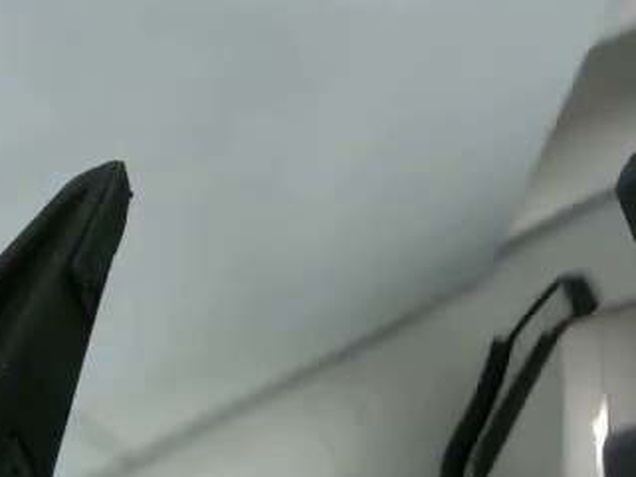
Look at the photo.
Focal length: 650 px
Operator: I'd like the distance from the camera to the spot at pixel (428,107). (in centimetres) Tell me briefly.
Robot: The spot at pixel (428,107) sits 31.3 cm from the camera.
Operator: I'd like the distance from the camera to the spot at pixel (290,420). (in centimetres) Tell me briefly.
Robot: The spot at pixel (290,420) sits 67.7 cm from the camera.
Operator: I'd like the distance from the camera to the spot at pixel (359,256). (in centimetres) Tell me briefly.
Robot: The spot at pixel (359,256) sits 42.7 cm from the camera.
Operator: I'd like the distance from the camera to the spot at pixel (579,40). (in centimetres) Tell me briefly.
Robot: The spot at pixel (579,40) sits 33.4 cm from the camera.
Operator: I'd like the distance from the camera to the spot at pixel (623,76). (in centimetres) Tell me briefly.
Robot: The spot at pixel (623,76) sits 71.8 cm from the camera.
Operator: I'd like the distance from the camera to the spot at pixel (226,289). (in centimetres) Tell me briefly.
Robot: The spot at pixel (226,289) sits 36.8 cm from the camera.
